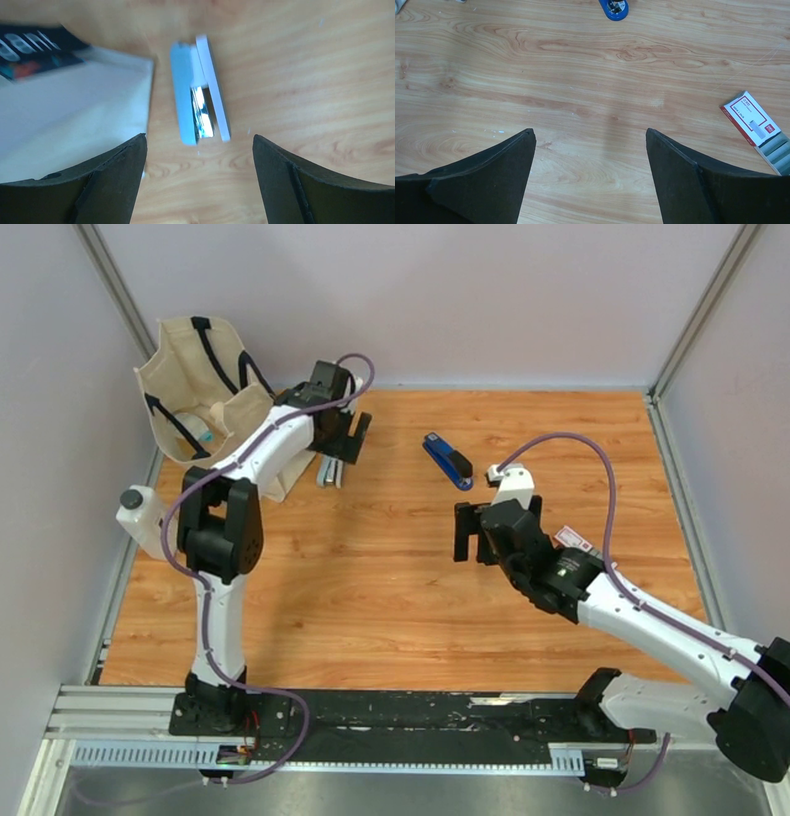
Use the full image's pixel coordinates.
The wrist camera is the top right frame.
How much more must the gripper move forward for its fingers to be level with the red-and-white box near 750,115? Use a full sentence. The forward distance from the fingertips along the gripper's pointing direction to the red-and-white box near 750,115 is 8.7 centimeters.
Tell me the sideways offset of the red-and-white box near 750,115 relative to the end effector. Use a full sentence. Relative to the jaws, the side-to-side position of the red-and-white box near 750,115 is 22.5 centimeters to the right.
